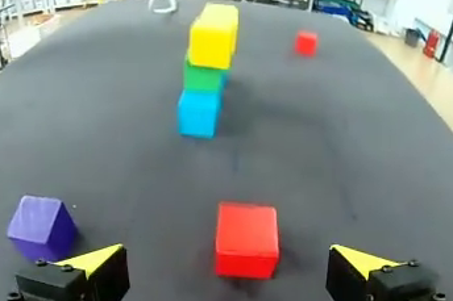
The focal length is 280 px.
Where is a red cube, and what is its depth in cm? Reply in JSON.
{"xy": [248, 228], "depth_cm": 13.1}
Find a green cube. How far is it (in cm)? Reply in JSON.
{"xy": [200, 79], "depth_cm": 21.8}
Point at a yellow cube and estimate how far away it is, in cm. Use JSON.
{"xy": [212, 30], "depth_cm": 18.6}
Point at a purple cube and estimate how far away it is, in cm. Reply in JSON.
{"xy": [42, 230], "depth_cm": 11.4}
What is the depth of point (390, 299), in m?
0.06
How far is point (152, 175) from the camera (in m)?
0.19
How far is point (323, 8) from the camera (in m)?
3.55
